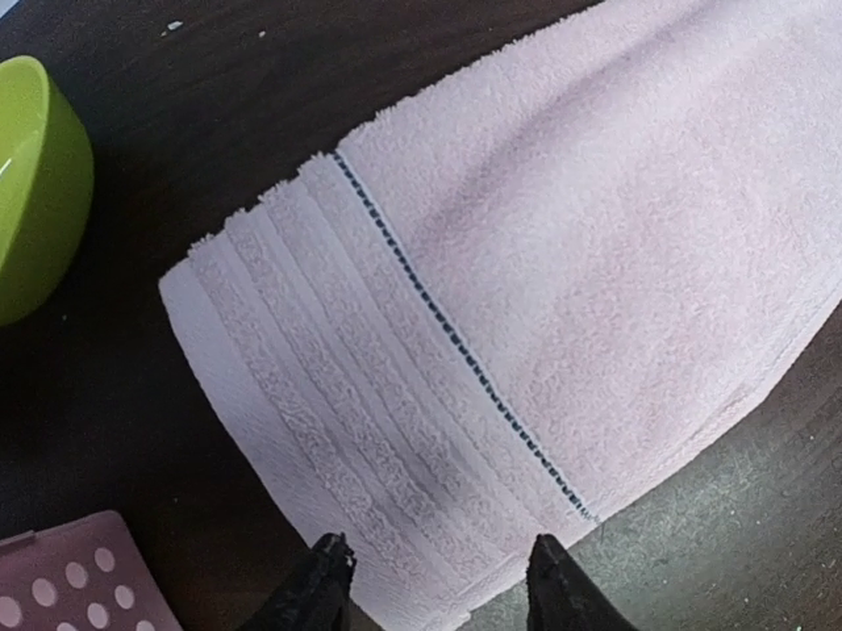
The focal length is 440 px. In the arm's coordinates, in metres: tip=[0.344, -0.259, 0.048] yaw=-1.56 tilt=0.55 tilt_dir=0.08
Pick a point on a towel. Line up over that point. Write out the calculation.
Towel: pixel (469, 334)
Going straight down, the gripper lands at: (442, 511)
Offset right in the picture ≈ 0.008 m
Offset up in the picture ≈ 0.056 m
Picture right, in the arm's axes = (cos(yaw), sin(yaw)) = (cos(-1.56), sin(-1.56)) = (0.011, -1.000)
Picture up, in the arm's axes = (-sin(yaw), cos(yaw)) = (1.000, 0.011)
Move = offset right * picture right + offset up * picture up = 0.008 * (0.011, -1.000) + 0.056 * (1.000, 0.011) = (0.056, -0.007) m
Target = tip + move = (0.344, -0.259) + (0.056, -0.007) = (0.400, -0.266) m
Distance to move = sqrt(0.056^2 + (-0.007)^2) = 0.056 m
Lined up to begin with (within 0.02 m)? 0.056 >= 0.02, so no
